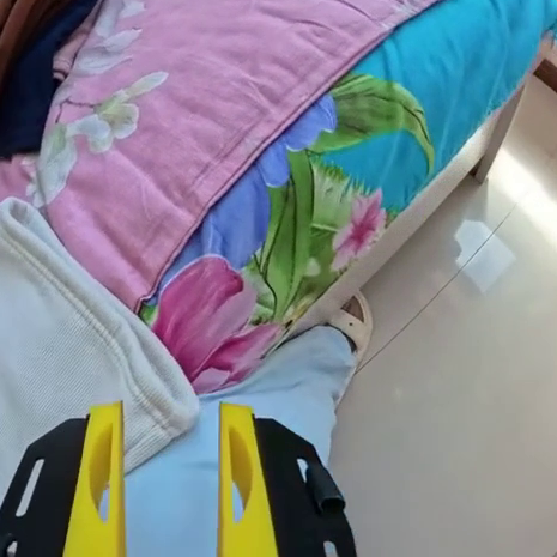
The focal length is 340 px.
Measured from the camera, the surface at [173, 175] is 25.6 cm away.
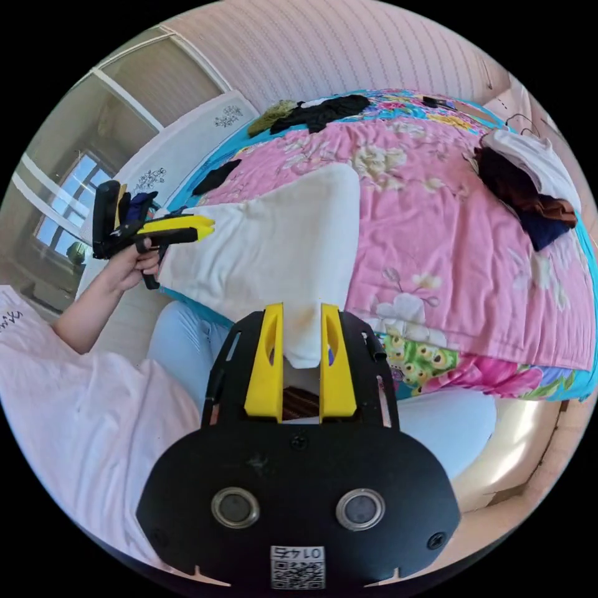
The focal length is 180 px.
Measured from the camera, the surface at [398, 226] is 29.0 cm away.
